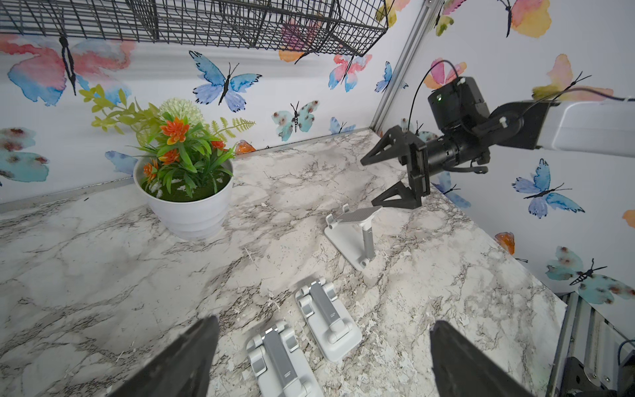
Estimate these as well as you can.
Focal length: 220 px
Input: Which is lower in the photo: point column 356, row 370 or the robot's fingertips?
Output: point column 356, row 370
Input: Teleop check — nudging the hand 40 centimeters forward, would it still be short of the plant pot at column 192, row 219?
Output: no
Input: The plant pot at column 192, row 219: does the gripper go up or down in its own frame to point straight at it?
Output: down
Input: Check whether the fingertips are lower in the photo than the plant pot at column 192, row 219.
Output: yes
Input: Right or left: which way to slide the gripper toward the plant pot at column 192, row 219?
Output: left
